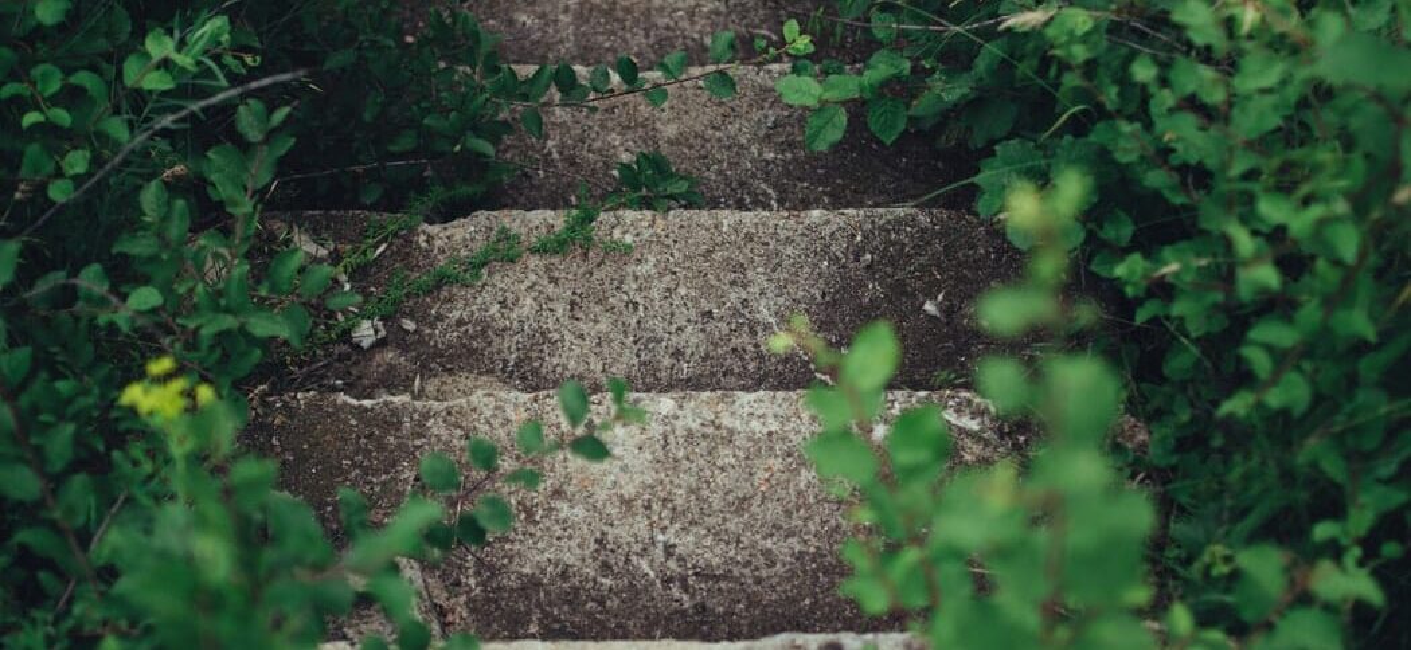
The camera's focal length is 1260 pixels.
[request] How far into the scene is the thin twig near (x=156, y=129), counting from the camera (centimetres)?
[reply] Roughly 106.8 cm from the viewpoint.
